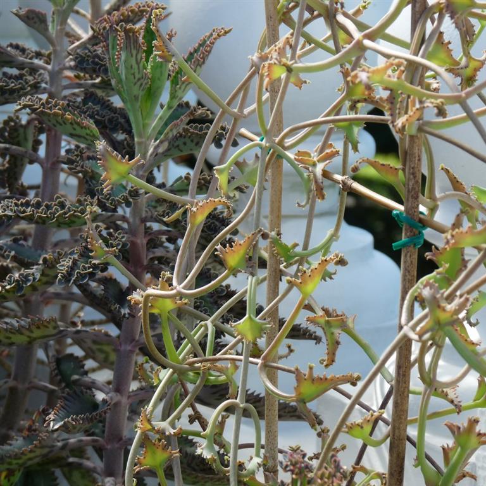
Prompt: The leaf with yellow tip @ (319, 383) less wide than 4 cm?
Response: Yes.

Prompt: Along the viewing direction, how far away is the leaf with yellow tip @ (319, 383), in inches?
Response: The leaf with yellow tip @ (319, 383) sits about 23.9 in away.

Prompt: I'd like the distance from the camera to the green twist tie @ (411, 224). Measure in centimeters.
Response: Estimated at 61.3 cm.

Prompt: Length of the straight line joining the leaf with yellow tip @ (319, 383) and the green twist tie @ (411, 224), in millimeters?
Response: Straight line: 95 mm.

